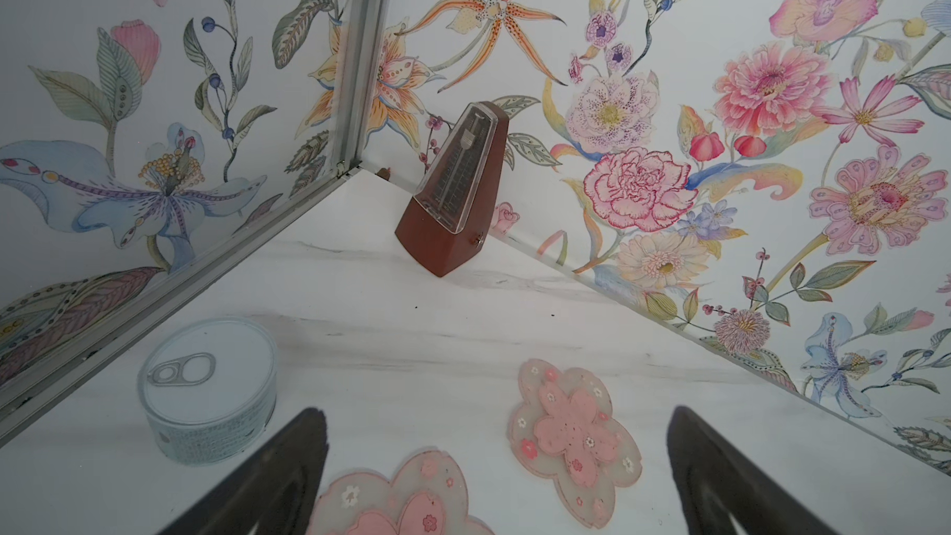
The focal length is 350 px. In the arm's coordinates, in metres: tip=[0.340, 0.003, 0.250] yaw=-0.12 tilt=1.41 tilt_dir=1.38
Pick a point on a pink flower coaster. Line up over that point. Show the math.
Pink flower coaster: pixel (570, 443)
Spot straight below the gripper: below the picture
Gap right in the picture ≈ 0.183 m
Gap up in the picture ≈ 0.123 m
Picture right, in the arm's axes = (cos(yaw), sin(yaw)) = (cos(-0.12), sin(-0.12)) = (0.993, -0.120)
Picture up, in the arm's axes = (-sin(yaw), cos(yaw)) = (0.120, 0.993)
Move = gap right * picture right + gap up * picture up = 0.183 * (0.993, -0.120) + 0.123 * (0.120, 0.993) = (0.196, 0.100) m
Target = tip + move = (0.340, 0.003) + (0.196, 0.100) = (0.536, 0.103) m
Distance to move = sqrt(0.196^2 + 0.100^2) = 0.220 m
Lined up already (within 0.02 m)? 0.220 >= 0.02, so no
